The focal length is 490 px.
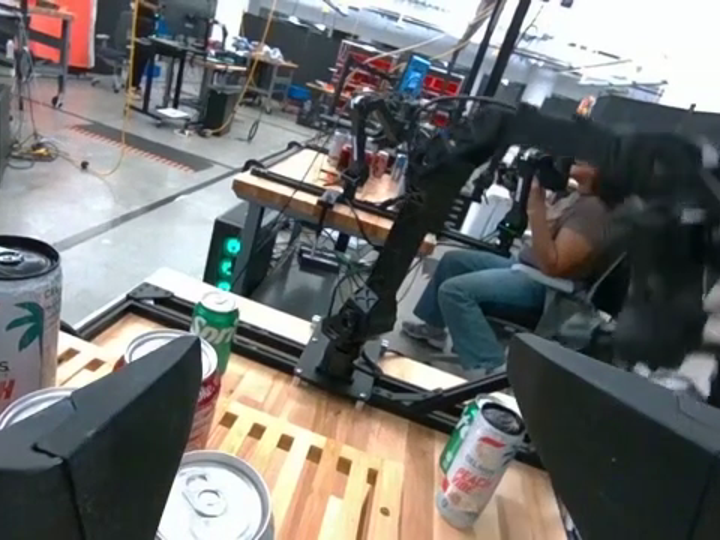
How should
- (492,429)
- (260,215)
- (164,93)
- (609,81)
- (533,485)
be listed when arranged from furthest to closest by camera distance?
(164,93)
(609,81)
(260,215)
(533,485)
(492,429)

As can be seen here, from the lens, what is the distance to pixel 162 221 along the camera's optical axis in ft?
11.001

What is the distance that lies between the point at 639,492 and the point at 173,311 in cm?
84.7

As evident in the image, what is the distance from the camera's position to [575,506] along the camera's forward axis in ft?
0.289

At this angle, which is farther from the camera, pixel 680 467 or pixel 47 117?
pixel 47 117

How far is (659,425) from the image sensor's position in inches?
2.74

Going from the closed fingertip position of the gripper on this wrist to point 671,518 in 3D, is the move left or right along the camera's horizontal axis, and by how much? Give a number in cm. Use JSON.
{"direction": "right", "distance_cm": 4.2}

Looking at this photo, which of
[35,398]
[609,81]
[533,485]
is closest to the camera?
[35,398]

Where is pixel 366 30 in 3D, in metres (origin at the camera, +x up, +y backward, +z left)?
(2.523, -5.154, -0.058)

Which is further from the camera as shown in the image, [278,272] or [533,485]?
[278,272]

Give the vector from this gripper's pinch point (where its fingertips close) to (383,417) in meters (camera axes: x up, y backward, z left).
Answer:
(-0.215, -0.666, -0.035)

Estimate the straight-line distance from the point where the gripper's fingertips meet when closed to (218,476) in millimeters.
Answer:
149

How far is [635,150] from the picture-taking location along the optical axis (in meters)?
0.475

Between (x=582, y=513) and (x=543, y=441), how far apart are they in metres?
0.014

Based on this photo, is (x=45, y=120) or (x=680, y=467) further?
(x=45, y=120)

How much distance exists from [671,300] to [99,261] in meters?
2.765

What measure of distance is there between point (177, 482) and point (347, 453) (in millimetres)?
248

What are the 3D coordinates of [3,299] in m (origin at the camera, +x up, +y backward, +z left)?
(-0.016, -0.243, 0.192)

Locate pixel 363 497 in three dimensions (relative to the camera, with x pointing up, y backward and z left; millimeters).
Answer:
(-186, -397, -2)

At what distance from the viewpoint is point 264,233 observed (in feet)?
7.395

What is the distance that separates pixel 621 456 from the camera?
0.252 feet

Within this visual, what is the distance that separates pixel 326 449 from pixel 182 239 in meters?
3.022

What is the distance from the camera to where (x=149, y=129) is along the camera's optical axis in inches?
206.45

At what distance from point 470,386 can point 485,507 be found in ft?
0.563

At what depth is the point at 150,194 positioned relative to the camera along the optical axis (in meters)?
3.722

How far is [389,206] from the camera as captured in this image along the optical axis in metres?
1.937

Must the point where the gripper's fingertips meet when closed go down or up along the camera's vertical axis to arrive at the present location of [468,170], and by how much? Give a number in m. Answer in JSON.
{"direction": "up", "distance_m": 0.146}
